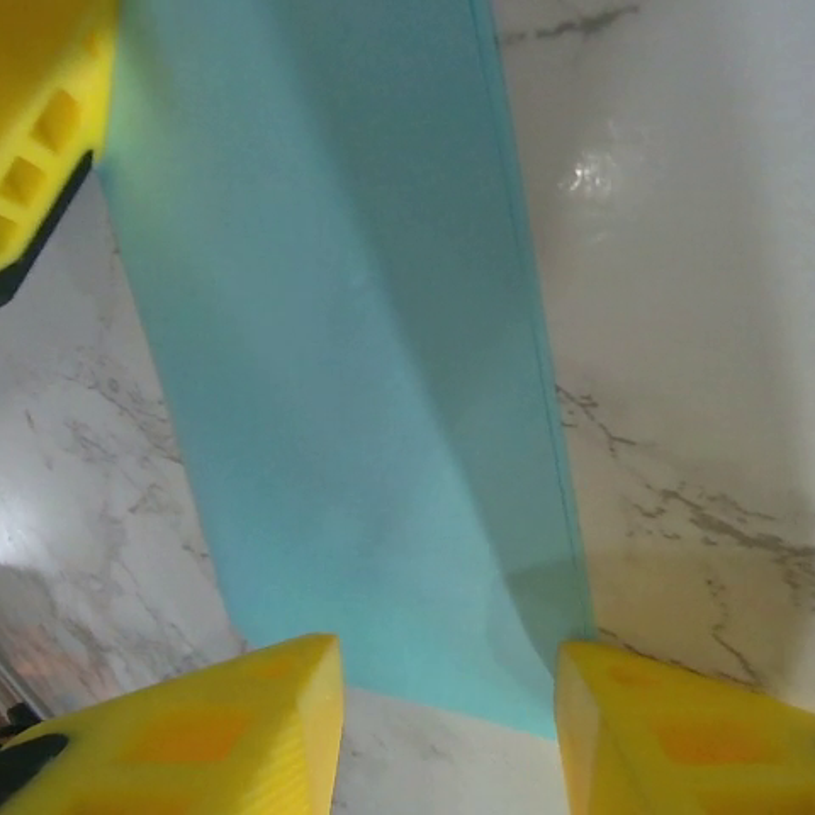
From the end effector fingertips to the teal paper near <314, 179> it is 71 millimetres.
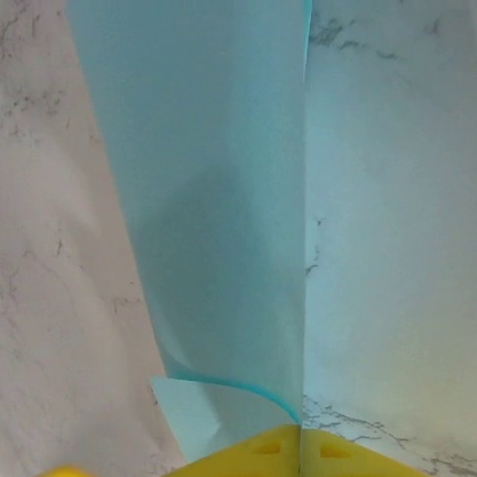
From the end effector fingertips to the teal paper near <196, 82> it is 81 millimetres.
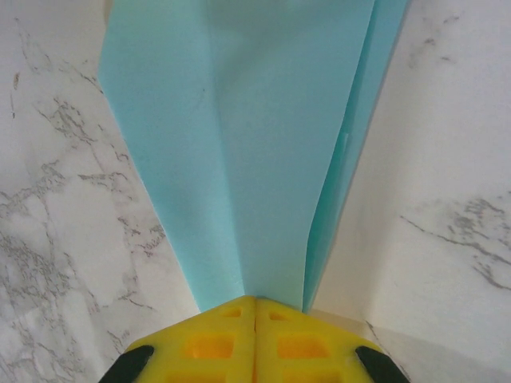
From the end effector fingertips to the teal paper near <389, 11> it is 86 millimetres.
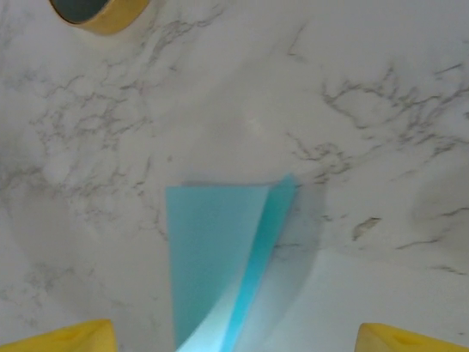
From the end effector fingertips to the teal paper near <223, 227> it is 98 millimetres.
